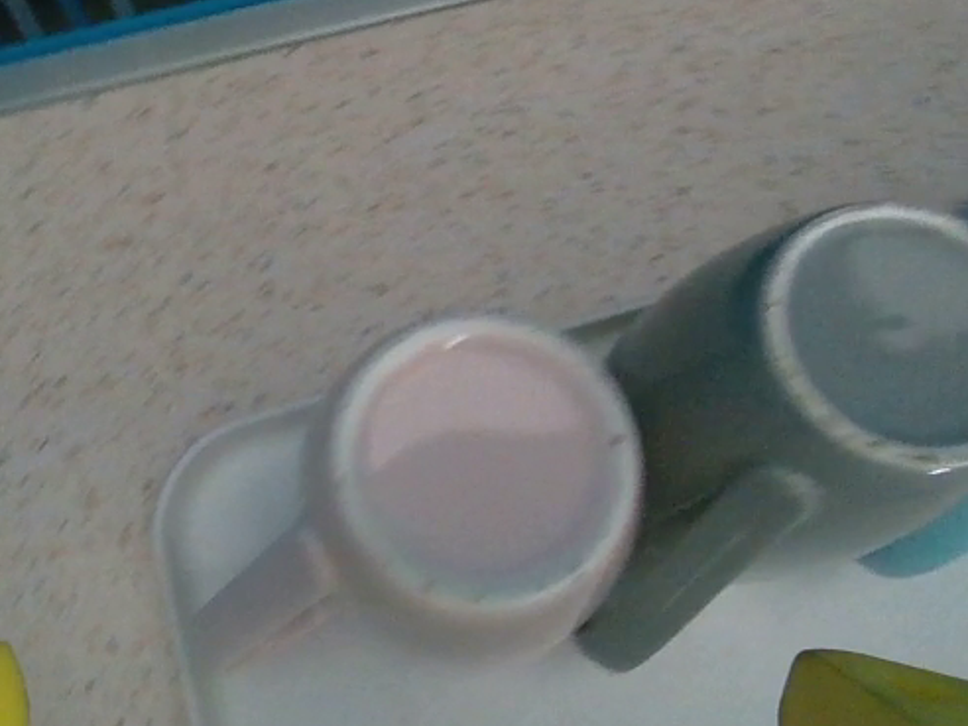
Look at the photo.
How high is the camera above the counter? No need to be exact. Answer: 23 centimetres.
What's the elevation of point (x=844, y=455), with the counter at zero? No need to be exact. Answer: 10 centimetres.
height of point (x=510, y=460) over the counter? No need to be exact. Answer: 10 centimetres.
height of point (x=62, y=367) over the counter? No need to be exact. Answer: 0 centimetres.
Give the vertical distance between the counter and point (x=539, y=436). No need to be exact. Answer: 10 centimetres.
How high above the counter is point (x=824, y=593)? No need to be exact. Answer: 0 centimetres.
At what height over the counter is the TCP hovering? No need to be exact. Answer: 13 centimetres.
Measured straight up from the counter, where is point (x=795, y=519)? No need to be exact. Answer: 9 centimetres.
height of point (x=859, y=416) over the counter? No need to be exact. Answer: 10 centimetres.
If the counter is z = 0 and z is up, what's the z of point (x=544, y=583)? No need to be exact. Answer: 10 centimetres.
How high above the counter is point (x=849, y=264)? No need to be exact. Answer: 10 centimetres.
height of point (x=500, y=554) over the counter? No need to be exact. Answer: 10 centimetres.
